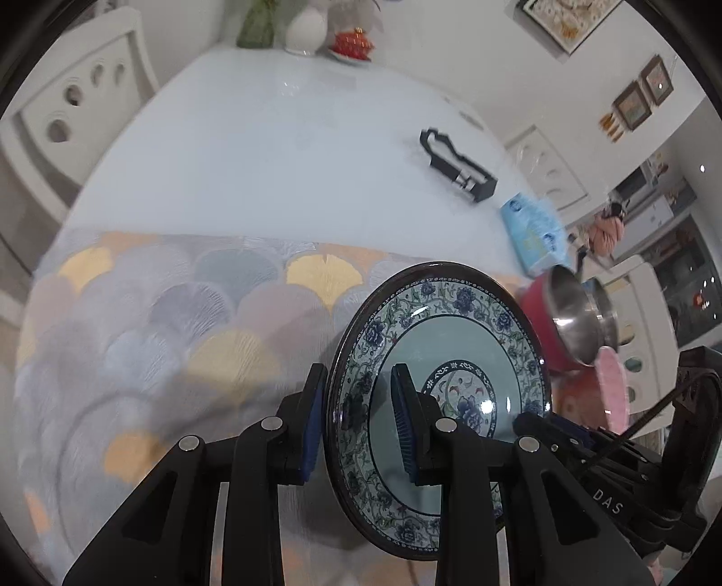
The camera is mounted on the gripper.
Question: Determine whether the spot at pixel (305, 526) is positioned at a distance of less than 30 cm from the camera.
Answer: Yes

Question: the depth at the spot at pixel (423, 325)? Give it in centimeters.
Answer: ~15.3 cm

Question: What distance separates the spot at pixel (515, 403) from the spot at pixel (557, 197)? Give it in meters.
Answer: ~0.636 m

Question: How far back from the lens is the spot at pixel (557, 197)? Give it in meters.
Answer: ~0.534 m

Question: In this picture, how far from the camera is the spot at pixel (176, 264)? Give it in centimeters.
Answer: ~16.2 cm

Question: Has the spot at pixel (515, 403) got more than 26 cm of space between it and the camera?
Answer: No

